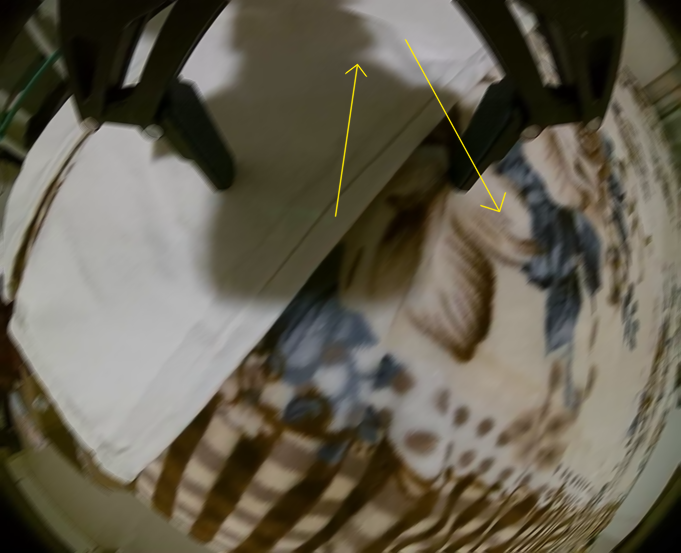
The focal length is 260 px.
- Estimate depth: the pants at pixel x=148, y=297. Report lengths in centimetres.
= 10.8
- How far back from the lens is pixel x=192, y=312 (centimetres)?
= 10.9
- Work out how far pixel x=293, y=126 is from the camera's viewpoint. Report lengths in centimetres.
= 11.6
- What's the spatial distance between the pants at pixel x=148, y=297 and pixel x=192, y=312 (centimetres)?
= 2.9
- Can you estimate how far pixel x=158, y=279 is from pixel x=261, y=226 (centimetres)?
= 6.2
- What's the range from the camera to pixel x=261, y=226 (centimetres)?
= 11.1
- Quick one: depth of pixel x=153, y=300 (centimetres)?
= 10.8
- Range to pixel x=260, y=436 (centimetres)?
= 10.1
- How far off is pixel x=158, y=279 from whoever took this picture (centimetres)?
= 10.9
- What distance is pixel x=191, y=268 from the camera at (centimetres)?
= 10.8
